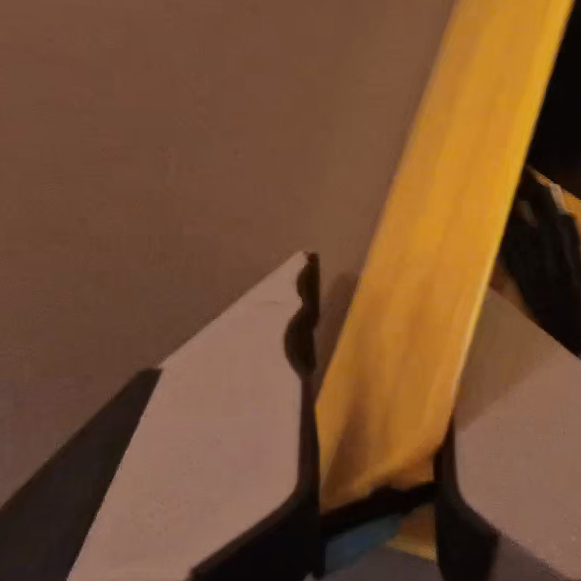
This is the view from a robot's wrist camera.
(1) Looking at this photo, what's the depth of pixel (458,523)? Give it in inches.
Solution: Somewhere near 2.7 inches.
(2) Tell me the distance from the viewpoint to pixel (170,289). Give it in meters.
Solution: Roughly 0.174 meters.
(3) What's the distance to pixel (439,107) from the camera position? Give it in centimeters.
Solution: It's 17.6 centimeters away.
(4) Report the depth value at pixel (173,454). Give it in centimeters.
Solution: Looks like 8.1 centimeters.
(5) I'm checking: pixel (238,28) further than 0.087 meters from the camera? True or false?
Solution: true
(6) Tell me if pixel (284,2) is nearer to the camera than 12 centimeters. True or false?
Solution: false
